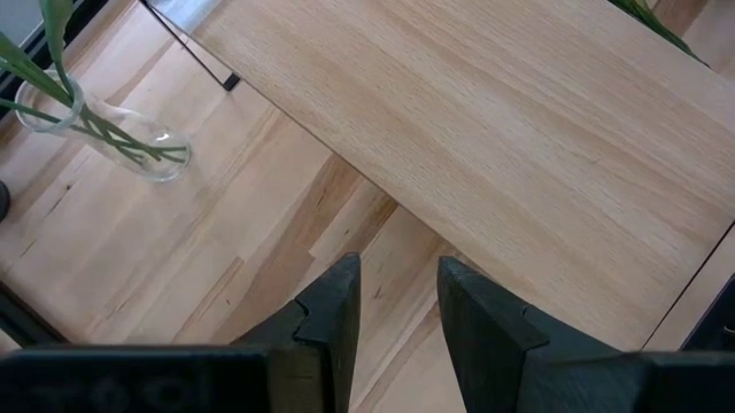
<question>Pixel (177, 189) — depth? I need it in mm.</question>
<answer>393 mm.</answer>
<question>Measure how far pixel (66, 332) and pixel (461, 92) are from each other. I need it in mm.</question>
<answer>443 mm.</answer>
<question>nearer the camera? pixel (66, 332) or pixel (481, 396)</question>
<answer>Pixel (481, 396).</answer>
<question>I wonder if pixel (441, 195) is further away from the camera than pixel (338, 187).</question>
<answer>No.</answer>
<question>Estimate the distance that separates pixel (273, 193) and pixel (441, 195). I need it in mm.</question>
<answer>211 mm.</answer>
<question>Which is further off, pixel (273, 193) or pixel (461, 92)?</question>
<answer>Pixel (273, 193).</answer>
